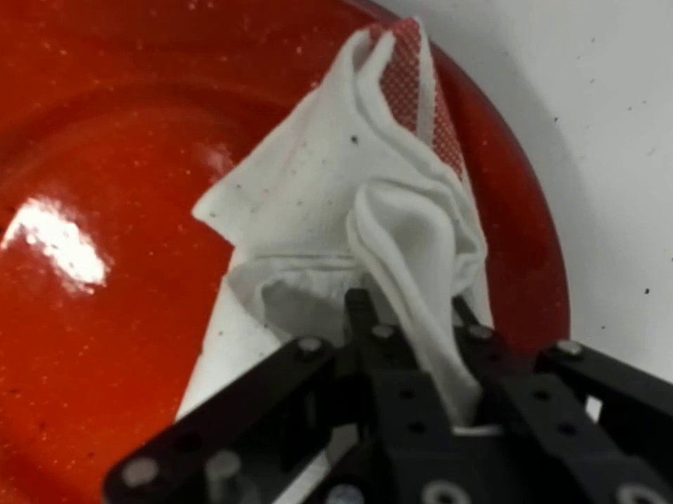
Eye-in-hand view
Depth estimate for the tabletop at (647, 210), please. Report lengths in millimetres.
Approximately 193 mm.
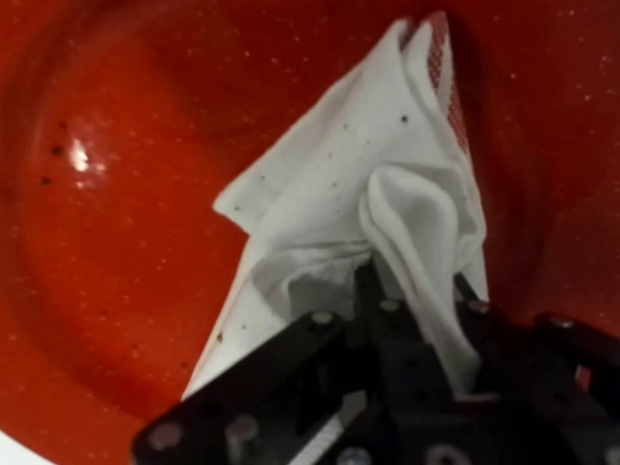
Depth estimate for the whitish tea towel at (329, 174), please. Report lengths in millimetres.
Approximately 154 mm.
